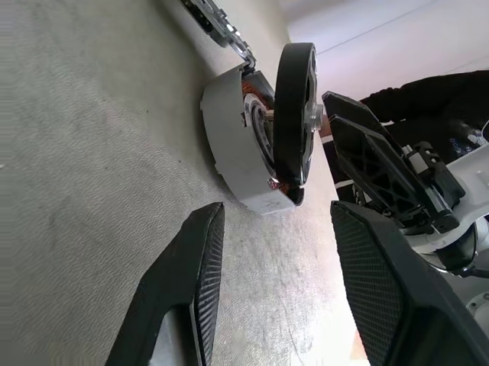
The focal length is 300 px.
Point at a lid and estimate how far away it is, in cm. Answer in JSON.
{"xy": [211, 18], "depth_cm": 15.5}
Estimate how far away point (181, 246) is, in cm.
7.8
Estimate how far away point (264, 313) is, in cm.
16.1
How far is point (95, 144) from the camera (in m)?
0.09
